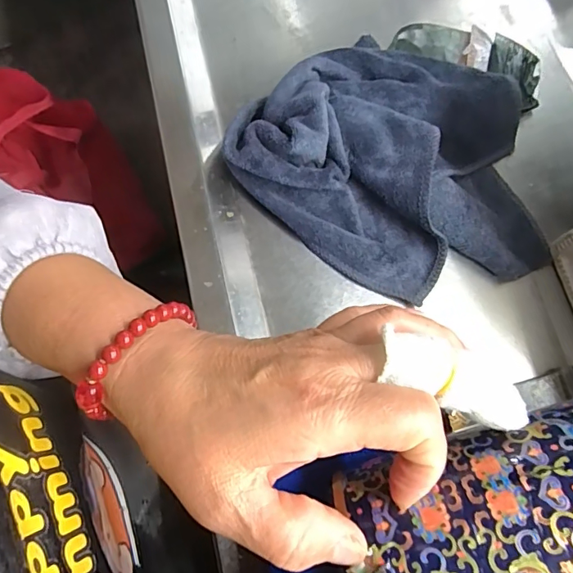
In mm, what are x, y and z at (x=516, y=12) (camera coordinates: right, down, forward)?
(200, -239, 407)

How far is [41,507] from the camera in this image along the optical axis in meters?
0.19

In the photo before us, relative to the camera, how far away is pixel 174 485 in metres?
0.17

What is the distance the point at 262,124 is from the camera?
309 mm

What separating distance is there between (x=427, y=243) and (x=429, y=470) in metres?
0.20

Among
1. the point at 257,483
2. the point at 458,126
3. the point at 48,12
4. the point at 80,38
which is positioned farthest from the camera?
the point at 48,12

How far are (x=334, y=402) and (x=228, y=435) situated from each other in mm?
39

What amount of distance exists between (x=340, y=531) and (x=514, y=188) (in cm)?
29.2

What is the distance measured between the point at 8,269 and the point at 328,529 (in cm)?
18.4

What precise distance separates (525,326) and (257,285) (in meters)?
0.19

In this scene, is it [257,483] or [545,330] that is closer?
[257,483]

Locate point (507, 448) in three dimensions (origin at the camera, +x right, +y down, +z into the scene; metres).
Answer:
(0.089, 0.065, 0.188)

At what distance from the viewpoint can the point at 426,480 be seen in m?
0.17

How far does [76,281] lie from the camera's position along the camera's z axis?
0.731 feet

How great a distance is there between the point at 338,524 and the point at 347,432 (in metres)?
0.04

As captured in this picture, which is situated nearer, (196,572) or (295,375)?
(295,375)

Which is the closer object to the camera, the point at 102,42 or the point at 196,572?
the point at 196,572

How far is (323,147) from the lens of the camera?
0.989 feet

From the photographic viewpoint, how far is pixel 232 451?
0.17m

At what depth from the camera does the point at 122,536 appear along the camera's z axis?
0.985 feet

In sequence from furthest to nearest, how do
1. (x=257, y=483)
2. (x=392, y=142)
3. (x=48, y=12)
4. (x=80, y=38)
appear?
(x=48, y=12) → (x=80, y=38) → (x=392, y=142) → (x=257, y=483)

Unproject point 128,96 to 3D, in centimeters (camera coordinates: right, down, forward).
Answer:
(-32.1, -38.8, 96.6)

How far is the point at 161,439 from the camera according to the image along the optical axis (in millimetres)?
176
